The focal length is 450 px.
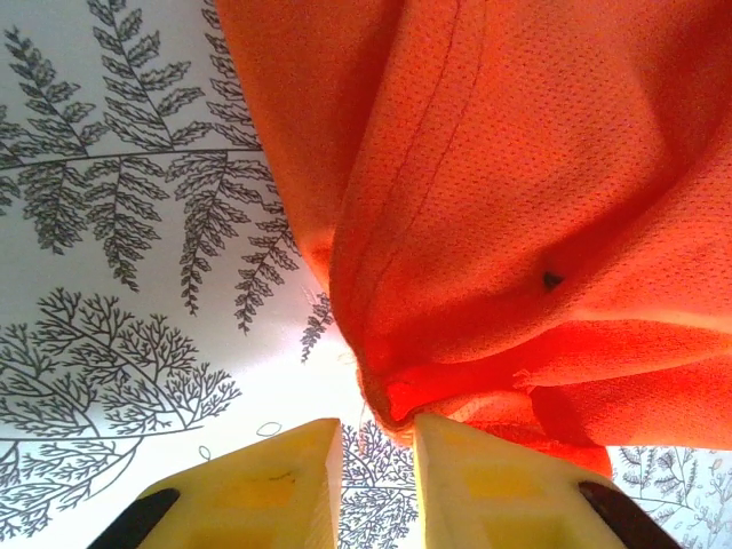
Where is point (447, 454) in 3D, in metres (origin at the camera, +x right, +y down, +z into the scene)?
(0.013, 0.030, 0.073)

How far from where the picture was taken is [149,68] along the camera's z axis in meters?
0.080

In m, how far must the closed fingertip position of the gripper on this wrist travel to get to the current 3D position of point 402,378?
0.013

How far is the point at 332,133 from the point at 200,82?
0.088 ft

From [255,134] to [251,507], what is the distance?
69mm

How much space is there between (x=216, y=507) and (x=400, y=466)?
9.1cm

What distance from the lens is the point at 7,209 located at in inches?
3.08

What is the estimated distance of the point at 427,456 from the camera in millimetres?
73

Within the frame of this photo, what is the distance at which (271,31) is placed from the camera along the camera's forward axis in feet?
0.265

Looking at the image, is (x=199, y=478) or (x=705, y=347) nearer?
(x=199, y=478)

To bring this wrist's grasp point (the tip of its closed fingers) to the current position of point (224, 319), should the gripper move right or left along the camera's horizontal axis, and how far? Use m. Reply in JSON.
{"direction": "left", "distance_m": 0.035}

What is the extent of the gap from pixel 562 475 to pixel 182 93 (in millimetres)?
92

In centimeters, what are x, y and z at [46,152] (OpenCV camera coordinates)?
(-5.7, -2.2, 7.8)

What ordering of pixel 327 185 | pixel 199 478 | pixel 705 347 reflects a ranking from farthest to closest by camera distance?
pixel 705 347
pixel 327 185
pixel 199 478

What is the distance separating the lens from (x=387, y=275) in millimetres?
88

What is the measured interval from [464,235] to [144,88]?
6.6 centimetres

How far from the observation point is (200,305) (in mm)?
98

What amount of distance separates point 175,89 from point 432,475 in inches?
3.20

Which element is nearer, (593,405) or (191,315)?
(191,315)

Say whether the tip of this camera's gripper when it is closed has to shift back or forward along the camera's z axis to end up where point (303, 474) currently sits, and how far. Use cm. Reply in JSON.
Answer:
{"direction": "back", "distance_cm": 2.4}

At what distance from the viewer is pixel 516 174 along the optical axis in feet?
0.274

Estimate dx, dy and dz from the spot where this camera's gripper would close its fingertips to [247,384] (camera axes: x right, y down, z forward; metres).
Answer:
(-0.032, -0.007, 0.016)

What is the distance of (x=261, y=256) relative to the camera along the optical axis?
10.1cm

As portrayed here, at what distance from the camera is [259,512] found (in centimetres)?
5.9

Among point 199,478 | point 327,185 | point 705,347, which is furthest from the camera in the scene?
point 705,347

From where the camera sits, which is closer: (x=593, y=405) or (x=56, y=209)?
(x=56, y=209)

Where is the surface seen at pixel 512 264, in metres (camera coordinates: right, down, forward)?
(0.029, -0.002, 0.091)
